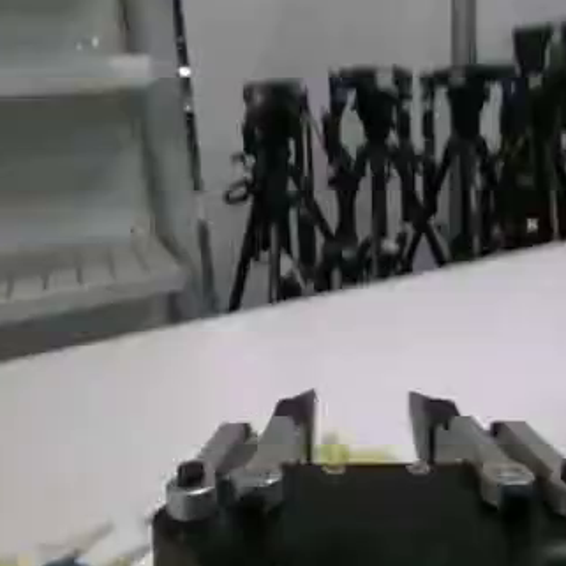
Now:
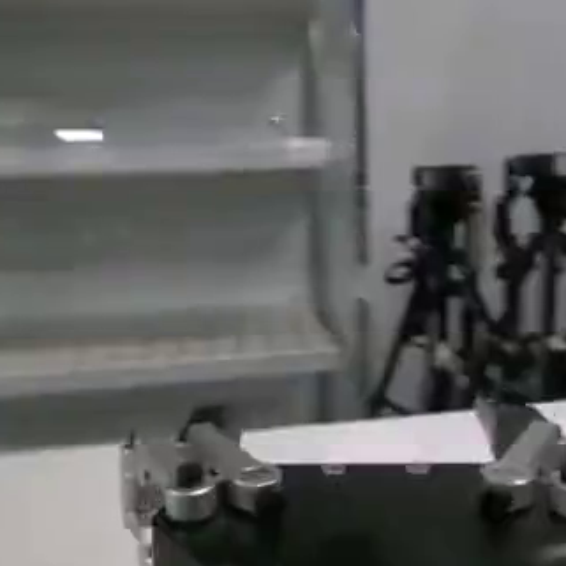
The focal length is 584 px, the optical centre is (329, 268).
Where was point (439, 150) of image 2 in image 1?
[267, 66]
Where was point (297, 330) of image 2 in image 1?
[139, 258]
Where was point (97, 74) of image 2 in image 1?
out of view
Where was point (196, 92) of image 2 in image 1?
out of view
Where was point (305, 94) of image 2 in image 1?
[122, 11]
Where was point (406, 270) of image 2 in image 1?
[244, 189]
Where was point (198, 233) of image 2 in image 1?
[20, 166]
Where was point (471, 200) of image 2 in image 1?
[301, 115]
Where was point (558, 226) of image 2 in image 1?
[384, 137]
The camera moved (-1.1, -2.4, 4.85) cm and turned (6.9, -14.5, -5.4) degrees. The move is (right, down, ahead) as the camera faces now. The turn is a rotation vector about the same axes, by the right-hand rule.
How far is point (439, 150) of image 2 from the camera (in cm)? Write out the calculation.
Match in image 1: (267, 66)
Lens distortion: small
Corrected for the turn = (267, 66) rotated by (-6.9, 14.5, 5.4) degrees = (431, 143)
Parallax in x = 431 - 439 = -8 px, too small to triangulate
Depth: about 161.4 cm
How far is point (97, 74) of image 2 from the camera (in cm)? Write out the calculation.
Match in image 1: out of view, so can't triangulate
Depth: about 127.7 cm
